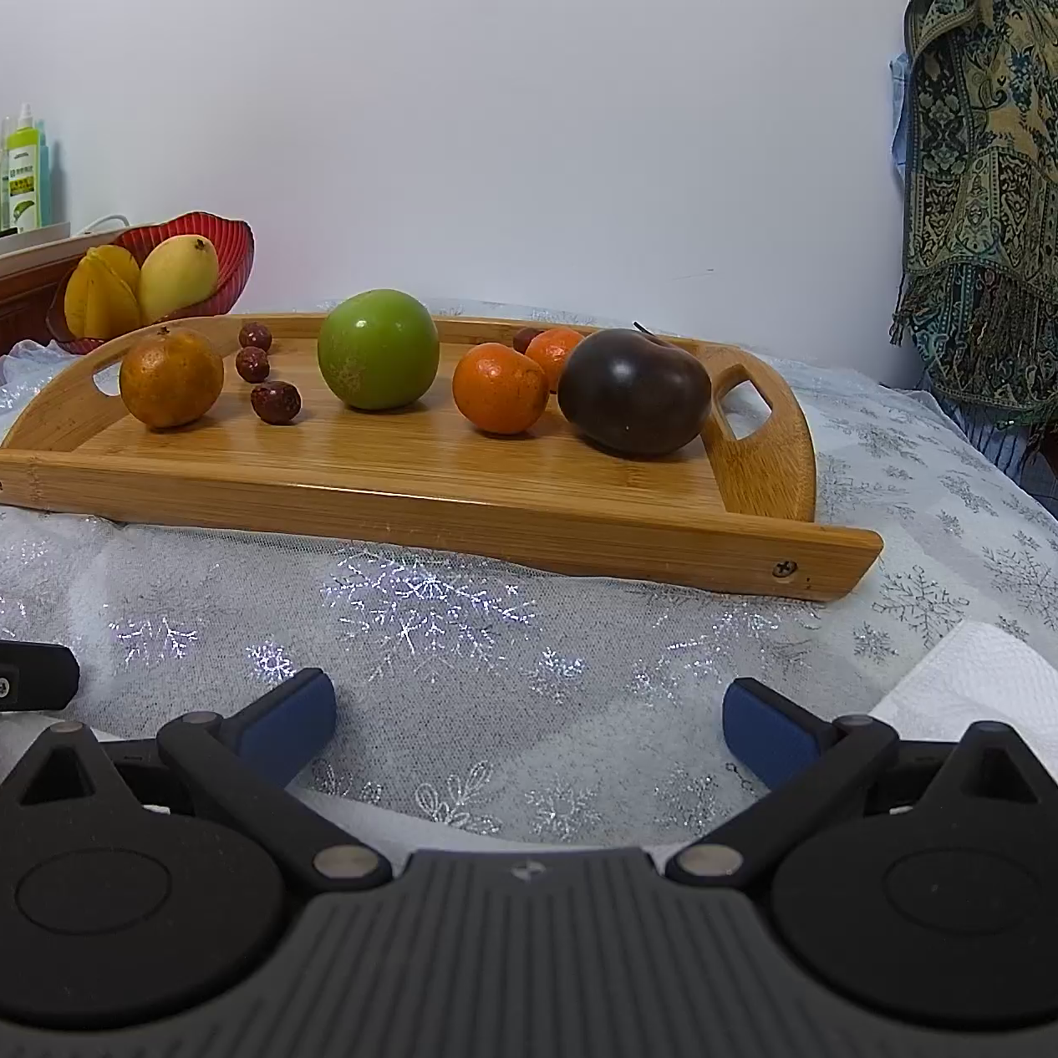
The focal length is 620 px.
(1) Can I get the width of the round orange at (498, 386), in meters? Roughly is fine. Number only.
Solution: 0.04
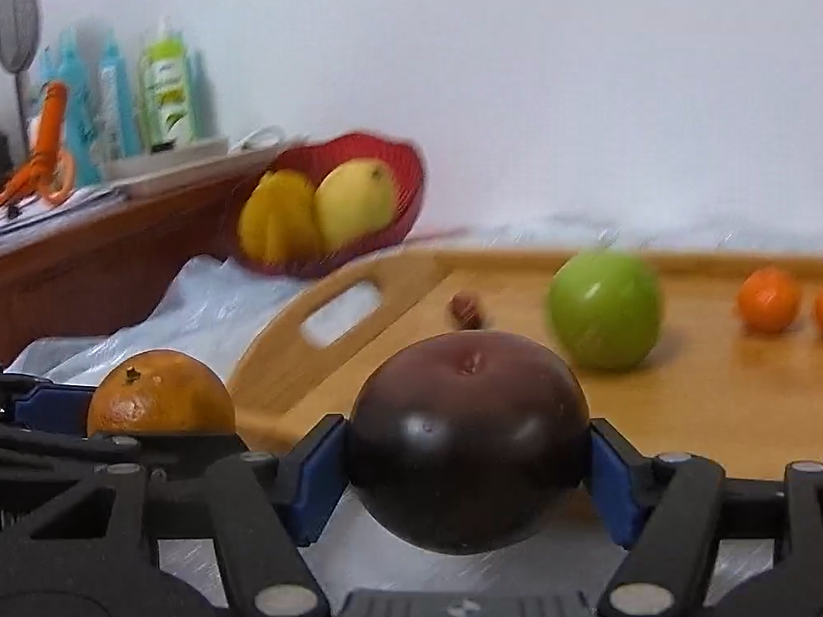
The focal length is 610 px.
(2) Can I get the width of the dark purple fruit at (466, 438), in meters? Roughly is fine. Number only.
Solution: 0.05
